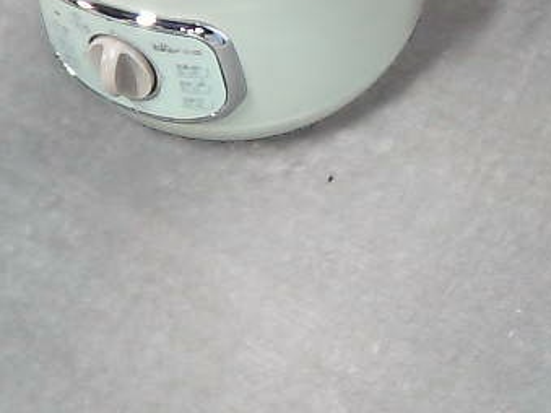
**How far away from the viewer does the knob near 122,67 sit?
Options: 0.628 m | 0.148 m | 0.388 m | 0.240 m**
0.388 m

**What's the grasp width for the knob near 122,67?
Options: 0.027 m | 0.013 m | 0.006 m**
0.027 m

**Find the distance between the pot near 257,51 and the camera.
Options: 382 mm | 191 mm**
382 mm

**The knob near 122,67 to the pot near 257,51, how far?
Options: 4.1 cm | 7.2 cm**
7.2 cm

